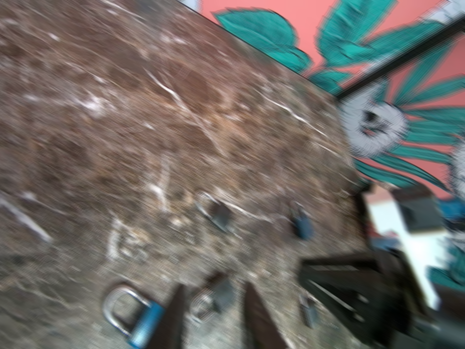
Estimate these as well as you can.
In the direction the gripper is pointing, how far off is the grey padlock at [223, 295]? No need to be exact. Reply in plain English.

The approach depth from the fingertips to the grey padlock at [223, 295] is about 0.10 m.

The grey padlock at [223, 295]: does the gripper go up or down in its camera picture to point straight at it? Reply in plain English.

In the camera picture, the jaws need to travel toward the grey padlock at [223, 295] by going down.

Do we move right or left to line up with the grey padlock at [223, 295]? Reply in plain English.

In the photo, the grey padlock at [223, 295] is found to the right of the gripper.

